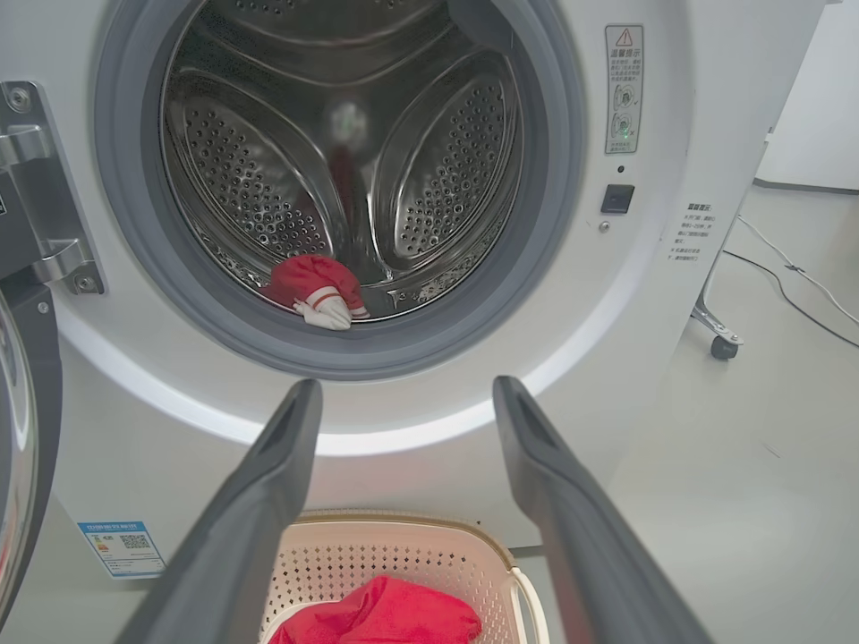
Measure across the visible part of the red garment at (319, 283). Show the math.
True size ≈ 8.1 cm
Opposite edges: (271, 276), (360, 290)
Size in the image = √((360 - 271)² + (290 - 276)²) = 90 px
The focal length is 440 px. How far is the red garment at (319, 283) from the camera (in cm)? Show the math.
Distance = focal length × true size / size in the image = 440 × 8.1 / 90 = 39.6 cm
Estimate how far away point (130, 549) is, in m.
0.447
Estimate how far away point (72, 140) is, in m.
0.277
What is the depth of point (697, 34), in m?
0.263
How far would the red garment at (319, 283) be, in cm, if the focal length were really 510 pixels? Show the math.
Distance = focal length × true size / size in the image = 510 × 8.1 / 90 = 45.9 cm
